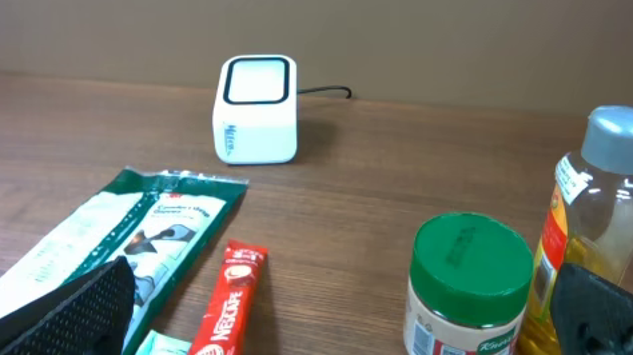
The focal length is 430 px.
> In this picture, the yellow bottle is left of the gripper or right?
right
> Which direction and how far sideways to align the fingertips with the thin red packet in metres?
0.070 to the left
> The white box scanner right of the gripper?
nope
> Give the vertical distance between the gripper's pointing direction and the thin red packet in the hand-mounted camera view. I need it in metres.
0.139 down
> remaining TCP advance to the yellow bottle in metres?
0.114
